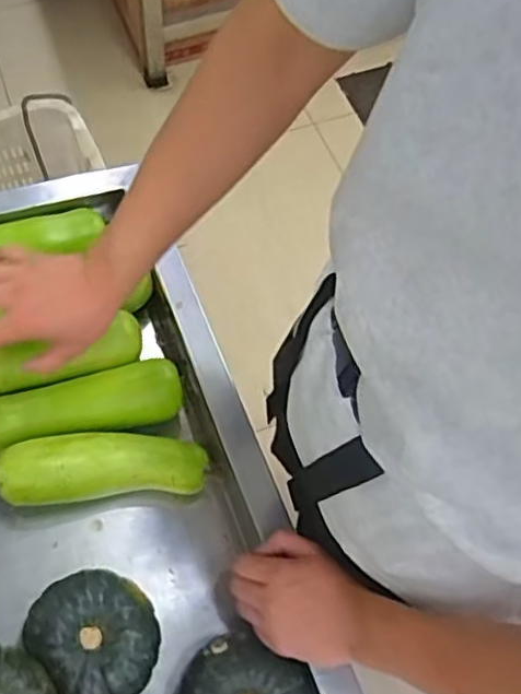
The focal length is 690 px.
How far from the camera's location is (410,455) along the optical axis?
1.281ft

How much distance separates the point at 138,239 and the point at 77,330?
0.335ft

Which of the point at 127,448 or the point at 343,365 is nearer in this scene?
the point at 343,365

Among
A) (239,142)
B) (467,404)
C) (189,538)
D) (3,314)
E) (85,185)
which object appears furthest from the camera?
(85,185)

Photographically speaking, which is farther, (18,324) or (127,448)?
(127,448)

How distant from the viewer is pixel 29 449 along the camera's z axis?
648 millimetres

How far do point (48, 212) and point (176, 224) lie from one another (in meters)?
0.31

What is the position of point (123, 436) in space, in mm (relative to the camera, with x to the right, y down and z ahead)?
(-139, 88, 675)

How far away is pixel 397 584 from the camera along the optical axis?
0.57 meters

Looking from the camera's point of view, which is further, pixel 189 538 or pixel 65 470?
pixel 189 538

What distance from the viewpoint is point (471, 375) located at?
39.0 centimetres

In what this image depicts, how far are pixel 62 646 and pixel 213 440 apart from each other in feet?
0.81

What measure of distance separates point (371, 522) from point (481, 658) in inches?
4.65

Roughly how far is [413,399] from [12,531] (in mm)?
462

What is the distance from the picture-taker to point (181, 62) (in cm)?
198.6

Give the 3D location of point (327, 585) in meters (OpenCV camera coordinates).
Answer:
(0.053, 0.198, 0.595)

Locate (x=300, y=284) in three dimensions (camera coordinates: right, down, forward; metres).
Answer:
(0.102, -0.176, 1.907)

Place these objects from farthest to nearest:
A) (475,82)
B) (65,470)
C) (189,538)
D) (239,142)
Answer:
(189,538) → (65,470) → (239,142) → (475,82)

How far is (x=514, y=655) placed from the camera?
17.93 inches

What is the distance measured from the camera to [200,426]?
74.2cm

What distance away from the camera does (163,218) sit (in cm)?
51.8

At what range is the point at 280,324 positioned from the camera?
1898 mm

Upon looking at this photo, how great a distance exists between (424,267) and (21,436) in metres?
0.44
